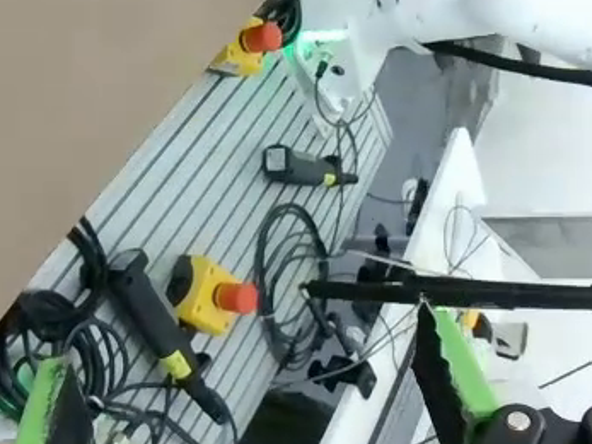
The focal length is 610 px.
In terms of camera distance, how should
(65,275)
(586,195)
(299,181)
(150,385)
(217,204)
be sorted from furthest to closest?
(586,195) → (299,181) → (217,204) → (150,385) → (65,275)

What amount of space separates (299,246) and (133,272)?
400 millimetres

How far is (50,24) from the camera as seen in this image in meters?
0.437

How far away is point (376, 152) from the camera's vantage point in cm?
121.0

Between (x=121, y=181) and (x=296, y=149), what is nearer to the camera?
(x=121, y=181)

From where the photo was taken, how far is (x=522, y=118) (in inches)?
146.22

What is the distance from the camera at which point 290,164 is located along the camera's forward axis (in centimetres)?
92.3

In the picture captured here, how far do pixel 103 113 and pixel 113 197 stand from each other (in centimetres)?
20.5

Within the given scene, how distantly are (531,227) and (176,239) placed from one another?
0.664 meters

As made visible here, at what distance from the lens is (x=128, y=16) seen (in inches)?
19.90

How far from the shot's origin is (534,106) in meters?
3.703

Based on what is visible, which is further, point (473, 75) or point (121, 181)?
point (473, 75)

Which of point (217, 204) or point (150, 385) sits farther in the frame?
point (217, 204)

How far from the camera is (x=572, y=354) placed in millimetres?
2285

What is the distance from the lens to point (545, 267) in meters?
1.221

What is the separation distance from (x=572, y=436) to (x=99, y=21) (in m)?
0.482

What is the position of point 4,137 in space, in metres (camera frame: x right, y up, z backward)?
(-0.211, 0.061, -0.410)

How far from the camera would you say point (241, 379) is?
3.028 feet

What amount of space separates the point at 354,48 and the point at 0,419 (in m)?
0.729

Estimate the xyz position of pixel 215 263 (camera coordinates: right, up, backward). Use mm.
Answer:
(-111, -59, -853)

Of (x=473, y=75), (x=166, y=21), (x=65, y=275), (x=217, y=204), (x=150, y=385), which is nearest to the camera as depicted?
(x=166, y=21)

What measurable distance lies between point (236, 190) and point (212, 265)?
150 mm

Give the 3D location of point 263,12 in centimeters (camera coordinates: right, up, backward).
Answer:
(-4.3, 30.3, -85.8)
